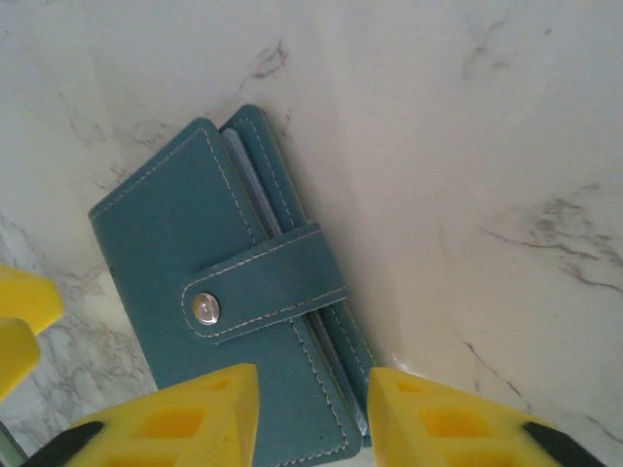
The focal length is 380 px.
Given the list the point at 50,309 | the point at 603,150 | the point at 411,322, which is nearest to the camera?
the point at 603,150

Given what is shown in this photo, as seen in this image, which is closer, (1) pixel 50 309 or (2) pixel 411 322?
(2) pixel 411 322

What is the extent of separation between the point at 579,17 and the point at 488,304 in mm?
62

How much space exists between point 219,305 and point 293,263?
1.06 inches

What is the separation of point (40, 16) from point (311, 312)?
0.181 m

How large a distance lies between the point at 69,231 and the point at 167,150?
0.323 ft

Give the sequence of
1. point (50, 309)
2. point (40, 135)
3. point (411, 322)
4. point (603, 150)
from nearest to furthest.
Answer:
point (603, 150) → point (411, 322) → point (50, 309) → point (40, 135)

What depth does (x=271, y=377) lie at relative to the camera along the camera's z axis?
4.26 inches

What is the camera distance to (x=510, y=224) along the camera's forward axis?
3.35 inches

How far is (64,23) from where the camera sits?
0.160 meters

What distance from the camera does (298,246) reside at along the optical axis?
0.331 feet

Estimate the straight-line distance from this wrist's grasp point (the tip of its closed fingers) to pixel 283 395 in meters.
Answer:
0.019

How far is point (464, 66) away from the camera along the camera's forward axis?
3.36 inches

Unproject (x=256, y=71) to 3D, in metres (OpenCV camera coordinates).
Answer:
(-0.016, -0.049, 0.114)

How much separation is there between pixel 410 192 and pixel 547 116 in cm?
3.3

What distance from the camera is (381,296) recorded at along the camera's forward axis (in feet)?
0.341

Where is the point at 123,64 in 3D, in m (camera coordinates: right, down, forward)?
(-0.072, -0.066, 0.145)

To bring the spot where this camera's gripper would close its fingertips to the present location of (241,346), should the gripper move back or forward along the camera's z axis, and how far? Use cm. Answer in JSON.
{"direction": "forward", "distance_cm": 1.8}

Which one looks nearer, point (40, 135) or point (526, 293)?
point (526, 293)

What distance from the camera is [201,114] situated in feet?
0.420

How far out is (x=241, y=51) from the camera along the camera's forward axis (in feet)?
0.380

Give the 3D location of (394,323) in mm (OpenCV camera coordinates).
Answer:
(22, 23, 103)

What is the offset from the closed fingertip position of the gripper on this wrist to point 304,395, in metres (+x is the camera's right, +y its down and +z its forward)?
(-0.003, 0.008, 0.012)

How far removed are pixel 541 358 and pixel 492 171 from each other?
4.4 cm

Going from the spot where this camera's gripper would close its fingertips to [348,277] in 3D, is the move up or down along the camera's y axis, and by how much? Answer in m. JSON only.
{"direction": "up", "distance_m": 0.024}

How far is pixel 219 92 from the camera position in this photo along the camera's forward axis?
0.123 m

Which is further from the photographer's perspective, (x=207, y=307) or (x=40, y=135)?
(x=40, y=135)
